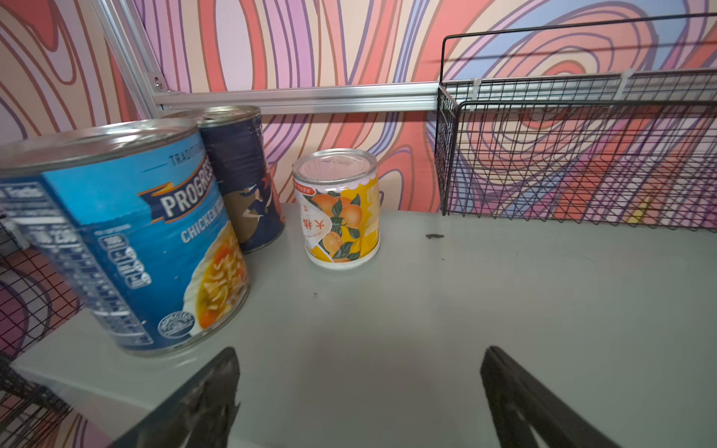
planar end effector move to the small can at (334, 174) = 1.6 cm to the left, then 3.4 cm up.
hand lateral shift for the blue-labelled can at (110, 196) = 10.6 cm to the left.
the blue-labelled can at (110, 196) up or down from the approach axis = Up.
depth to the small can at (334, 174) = 17.8 cm.
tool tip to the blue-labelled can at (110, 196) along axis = 4.0 cm.
